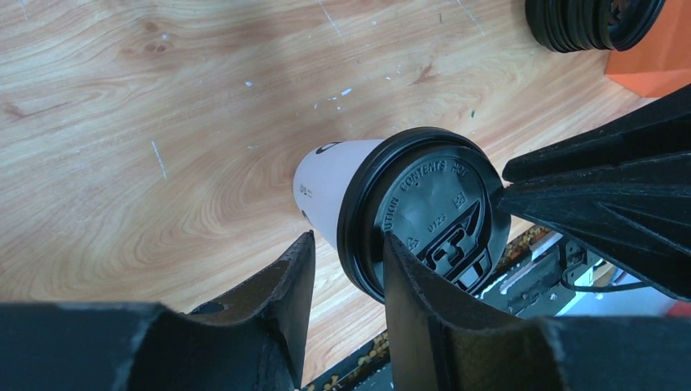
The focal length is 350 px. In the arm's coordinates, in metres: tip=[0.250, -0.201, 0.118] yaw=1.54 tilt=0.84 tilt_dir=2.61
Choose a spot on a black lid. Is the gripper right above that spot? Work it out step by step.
Black lid: pixel (425, 189)
Where the gripper would land: (348, 240)
Gap right in the image ≈ 0.034 m
Gap up in the image ≈ 0.020 m
Image right, in the arm's axes = (cos(yaw), sin(yaw)) = (cos(1.54), sin(1.54)) = (0.031, 1.000)
Image up, in the arm's axes = (-sin(yaw), cos(yaw)) = (-1.000, 0.031)
Move = gap right * image right + gap up * image up = 0.034 * (0.031, 1.000) + 0.020 * (-1.000, 0.031) = (-0.019, 0.035) m
Goal = tip + move = (0.250, -0.201) + (-0.019, 0.035) = (0.231, -0.166) m
Length of the move = sqrt((-0.019)^2 + 0.035^2) = 0.040 m
Lined up (within 0.02 m)? 0.040 >= 0.02, so no
